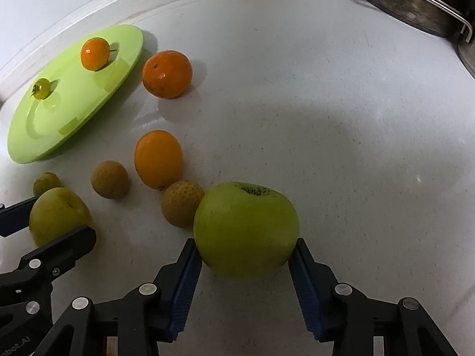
### will need to grip the green apple @ (246, 227), how wide is it
Use m. Digits only.
0.046

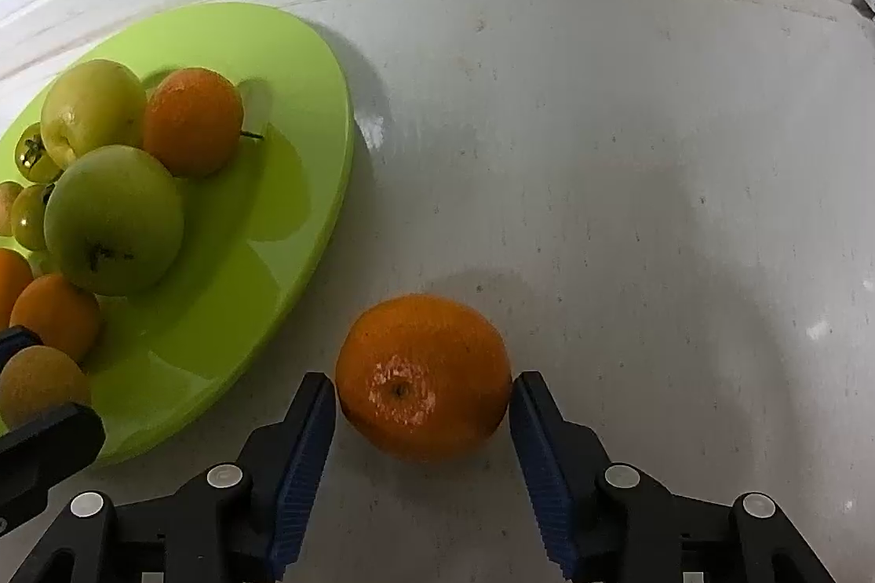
### will need to grip the orange @ (421, 364), how wide is it
Use m. Digits only.
0.041

